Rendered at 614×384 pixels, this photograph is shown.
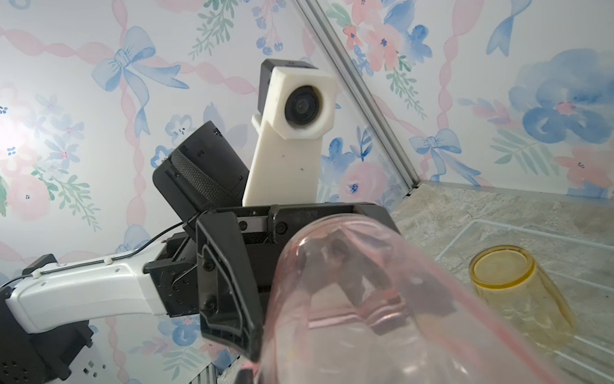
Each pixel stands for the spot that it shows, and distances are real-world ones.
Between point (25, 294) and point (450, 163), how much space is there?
2.597 ft

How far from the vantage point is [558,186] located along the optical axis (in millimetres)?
571

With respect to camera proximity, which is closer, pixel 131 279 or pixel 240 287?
pixel 240 287

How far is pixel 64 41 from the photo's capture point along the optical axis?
0.551 m

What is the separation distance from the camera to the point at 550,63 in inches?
18.44

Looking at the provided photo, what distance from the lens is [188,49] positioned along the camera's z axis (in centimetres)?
65.3

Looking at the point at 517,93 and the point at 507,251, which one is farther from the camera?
the point at 517,93

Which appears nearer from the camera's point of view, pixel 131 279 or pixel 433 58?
pixel 131 279

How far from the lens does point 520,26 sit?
18.38 inches

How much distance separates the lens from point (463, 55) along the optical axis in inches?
21.85

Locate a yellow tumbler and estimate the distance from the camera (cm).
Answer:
(518, 301), 34.5 cm

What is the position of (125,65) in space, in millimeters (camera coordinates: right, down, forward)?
(-386, -249, 600)

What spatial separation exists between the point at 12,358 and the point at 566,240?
73.9cm

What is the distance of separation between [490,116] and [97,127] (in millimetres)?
760

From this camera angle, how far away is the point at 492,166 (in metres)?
0.651

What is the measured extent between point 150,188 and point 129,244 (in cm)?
13.5

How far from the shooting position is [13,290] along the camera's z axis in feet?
0.892

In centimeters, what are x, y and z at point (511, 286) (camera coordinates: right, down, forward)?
(21.1, 9.5, 34.4)
